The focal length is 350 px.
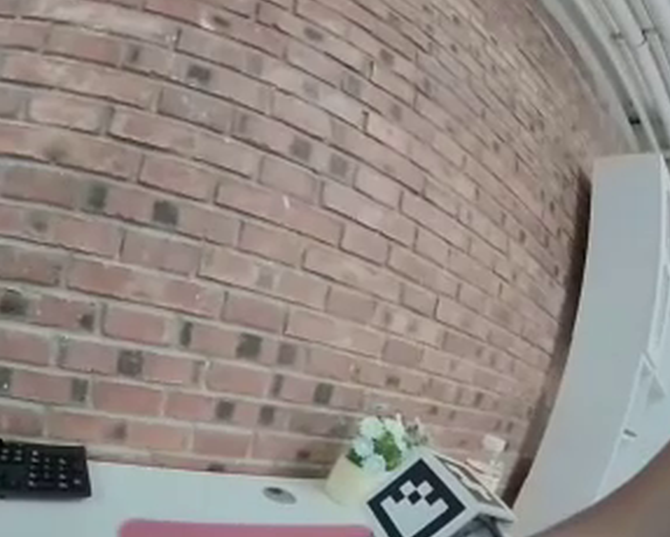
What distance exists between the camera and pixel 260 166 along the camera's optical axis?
60.4 centimetres

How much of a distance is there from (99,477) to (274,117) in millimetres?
650

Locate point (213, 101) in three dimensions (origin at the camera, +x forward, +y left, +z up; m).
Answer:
(0.562, 0.174, 0.278)

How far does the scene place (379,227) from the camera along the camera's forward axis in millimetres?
756

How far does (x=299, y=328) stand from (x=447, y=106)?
2.143 ft

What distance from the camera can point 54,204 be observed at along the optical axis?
40.9 centimetres

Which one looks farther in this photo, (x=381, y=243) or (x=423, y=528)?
(x=381, y=243)

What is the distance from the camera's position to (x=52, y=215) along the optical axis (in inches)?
15.94

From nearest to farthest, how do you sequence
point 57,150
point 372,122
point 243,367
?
point 57,150 < point 243,367 < point 372,122

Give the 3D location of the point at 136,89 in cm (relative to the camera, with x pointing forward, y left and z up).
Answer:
(49.0, 27.0, 29.3)

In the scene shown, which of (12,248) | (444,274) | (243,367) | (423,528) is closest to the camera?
(423,528)

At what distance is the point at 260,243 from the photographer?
0.598 m

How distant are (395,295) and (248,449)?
17.13 inches

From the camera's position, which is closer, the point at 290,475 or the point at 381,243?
the point at 290,475

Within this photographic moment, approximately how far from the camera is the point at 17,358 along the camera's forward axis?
35.2cm

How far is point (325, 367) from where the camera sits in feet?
2.206

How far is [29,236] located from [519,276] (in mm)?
1189

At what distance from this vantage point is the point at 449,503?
0.653 ft

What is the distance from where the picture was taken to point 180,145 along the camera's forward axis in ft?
1.725

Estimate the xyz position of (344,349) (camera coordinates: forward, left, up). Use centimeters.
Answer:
(70.0, -2.2, -15.3)

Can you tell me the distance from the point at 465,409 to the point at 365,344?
0.443 metres

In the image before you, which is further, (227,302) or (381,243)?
(381,243)

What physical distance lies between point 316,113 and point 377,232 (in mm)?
247
